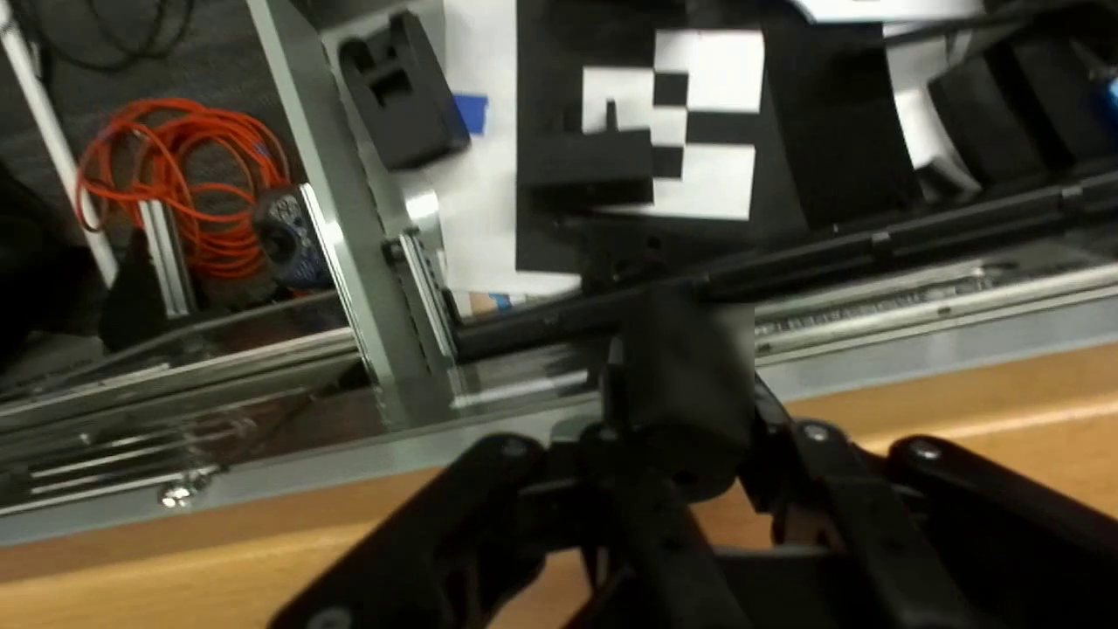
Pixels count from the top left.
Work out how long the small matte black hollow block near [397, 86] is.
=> 8.1 cm
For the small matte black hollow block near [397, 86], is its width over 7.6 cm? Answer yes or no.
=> no
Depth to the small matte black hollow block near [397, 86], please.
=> 36.7 cm
